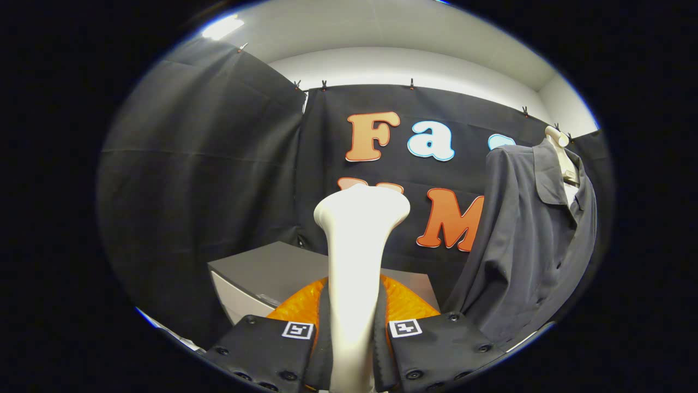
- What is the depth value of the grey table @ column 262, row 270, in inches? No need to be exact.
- 14 in
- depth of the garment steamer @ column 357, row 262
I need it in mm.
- 117 mm
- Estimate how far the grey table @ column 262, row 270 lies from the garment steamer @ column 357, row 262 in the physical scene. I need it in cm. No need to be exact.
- 37 cm
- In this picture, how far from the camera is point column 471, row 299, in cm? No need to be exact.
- 23 cm
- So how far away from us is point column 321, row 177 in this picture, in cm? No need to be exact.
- 109 cm
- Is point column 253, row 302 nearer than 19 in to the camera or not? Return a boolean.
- True
